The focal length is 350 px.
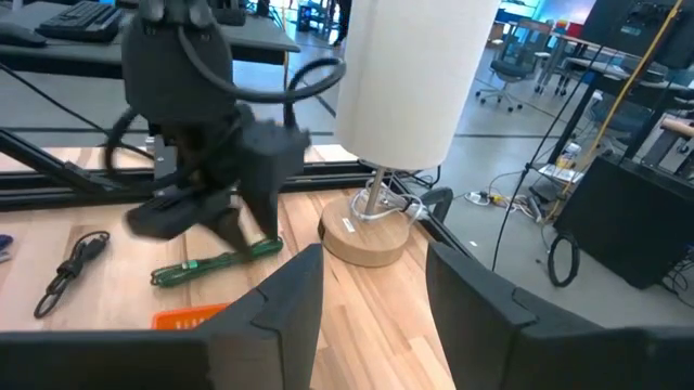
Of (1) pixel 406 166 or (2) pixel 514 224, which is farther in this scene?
(2) pixel 514 224

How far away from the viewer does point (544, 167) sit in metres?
2.962

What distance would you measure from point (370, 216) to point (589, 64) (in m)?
2.756

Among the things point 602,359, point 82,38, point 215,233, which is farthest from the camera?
point 82,38

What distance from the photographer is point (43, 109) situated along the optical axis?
2.430 metres

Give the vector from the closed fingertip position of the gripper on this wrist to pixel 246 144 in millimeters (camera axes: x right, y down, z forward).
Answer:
(-90, -61, 176)

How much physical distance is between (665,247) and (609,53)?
1416mm

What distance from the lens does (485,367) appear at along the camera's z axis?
0.234 feet

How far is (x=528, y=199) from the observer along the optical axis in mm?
2677

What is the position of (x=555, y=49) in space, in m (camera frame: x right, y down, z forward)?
(2.898, -2.026, 4.774)

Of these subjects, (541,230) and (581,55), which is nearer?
(541,230)

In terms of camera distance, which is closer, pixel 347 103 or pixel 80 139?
pixel 347 103

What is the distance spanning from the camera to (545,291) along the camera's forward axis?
187.8 centimetres

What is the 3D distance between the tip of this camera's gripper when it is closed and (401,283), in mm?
411

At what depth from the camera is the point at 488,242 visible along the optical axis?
85.51 inches

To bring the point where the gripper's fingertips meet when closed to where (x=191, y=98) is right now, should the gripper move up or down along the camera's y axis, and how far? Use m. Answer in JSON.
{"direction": "up", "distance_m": 0.082}

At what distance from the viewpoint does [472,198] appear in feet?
8.480

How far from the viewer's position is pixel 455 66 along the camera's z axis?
0.371m

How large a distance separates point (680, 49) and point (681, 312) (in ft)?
4.912

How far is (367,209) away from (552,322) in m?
0.484

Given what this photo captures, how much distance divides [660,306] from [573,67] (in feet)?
5.774

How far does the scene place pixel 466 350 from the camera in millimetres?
79

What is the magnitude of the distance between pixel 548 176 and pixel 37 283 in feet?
10.328

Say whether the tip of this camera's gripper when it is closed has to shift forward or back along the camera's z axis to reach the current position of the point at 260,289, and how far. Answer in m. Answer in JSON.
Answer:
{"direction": "back", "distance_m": 0.037}

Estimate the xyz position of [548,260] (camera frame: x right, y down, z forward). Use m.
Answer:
(1.192, 0.372, 2.042)

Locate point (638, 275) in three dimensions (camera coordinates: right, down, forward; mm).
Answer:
(1711, 459, 2026)

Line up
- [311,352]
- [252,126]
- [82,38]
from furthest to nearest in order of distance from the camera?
1. [82,38]
2. [252,126]
3. [311,352]
